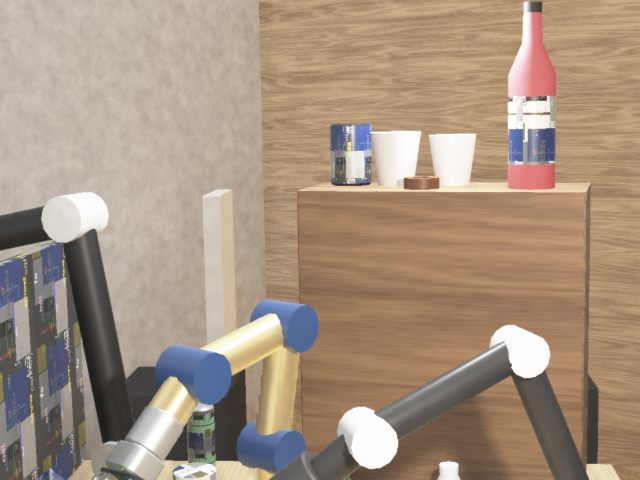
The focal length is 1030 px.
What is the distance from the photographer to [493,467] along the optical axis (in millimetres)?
1704

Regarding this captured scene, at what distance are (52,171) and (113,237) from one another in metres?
0.428

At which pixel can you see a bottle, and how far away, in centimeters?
(532, 109), 166.0 centimeters

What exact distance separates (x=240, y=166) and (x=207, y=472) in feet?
11.373

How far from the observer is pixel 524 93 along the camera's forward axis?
5.450 feet

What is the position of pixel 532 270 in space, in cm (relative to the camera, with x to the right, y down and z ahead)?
(33.8, 4.8, 164.5)

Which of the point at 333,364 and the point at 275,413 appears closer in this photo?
the point at 275,413

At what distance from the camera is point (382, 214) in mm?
1703

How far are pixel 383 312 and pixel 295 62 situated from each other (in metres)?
3.391

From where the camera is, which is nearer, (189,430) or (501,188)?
(501,188)

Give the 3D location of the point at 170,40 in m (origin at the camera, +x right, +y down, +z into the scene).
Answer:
(-0.656, -0.875, 4.538)

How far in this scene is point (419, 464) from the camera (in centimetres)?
173.9

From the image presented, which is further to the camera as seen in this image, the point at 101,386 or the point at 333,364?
the point at 333,364

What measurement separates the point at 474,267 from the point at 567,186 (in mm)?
220

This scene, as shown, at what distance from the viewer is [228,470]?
2.027m

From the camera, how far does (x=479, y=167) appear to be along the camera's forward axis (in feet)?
14.735

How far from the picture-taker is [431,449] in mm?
1730

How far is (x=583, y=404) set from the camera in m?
1.658
